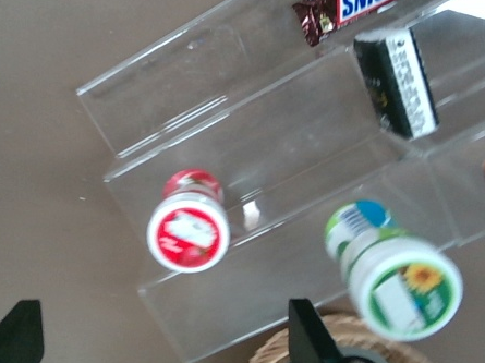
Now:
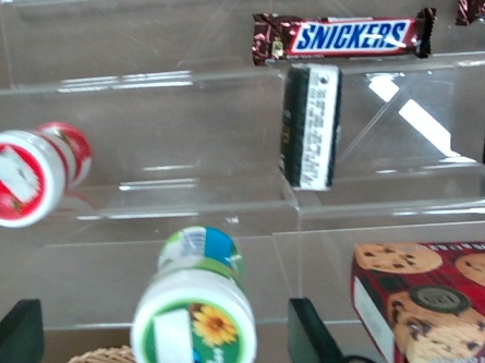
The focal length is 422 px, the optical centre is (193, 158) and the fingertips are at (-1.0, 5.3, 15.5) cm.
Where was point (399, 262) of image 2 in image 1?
out of view
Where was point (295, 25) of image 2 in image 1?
out of view
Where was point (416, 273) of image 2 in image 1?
out of view
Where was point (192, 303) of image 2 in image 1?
[398, 268]
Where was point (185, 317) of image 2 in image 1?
[397, 281]
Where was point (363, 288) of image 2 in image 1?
out of view
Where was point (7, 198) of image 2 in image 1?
[193, 250]
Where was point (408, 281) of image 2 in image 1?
out of view
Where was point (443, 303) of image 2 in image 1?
out of view
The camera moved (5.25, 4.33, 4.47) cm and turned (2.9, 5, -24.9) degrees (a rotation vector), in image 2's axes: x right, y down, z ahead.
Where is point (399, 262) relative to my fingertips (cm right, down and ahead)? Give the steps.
Same point in image 1: out of view, so can't triangulate
Depth ~ 23.0 cm
Right of the camera = (x - centre x) * depth / focal length = (399 - 193) * 23.0 / 422 = 11.2 cm
Down from the camera = (y - centre y) * depth / focal length = (262 - 158) * 23.0 / 422 = 5.7 cm
From the fingertips = (right, down, depth) - fingertips = (11.2, 5.7, 23.0) - (-1.0, 5.3, 15.5) = (12.2, 0.4, 7.5) cm
Between the fingers? no
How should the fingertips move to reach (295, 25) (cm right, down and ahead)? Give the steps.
Same point in image 1: out of view, so can't triangulate
Depth ~ 33.3 cm
Right of the camera = (x - centre x) * depth / focal length = (295 - 193) * 33.3 / 422 = 8.0 cm
Down from the camera = (y - centre y) * depth / focal length = (25 - 158) * 33.3 / 422 = -10.5 cm
From the fingertips = (right, down, depth) - fingertips = (8.0, -10.5, 33.3) - (-1.0, 5.3, 15.5) = (9.0, -15.8, 17.8) cm
Between the fingers? no
